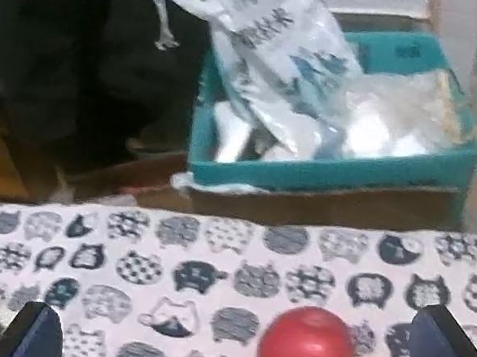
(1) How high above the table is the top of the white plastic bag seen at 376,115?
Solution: about 54mm
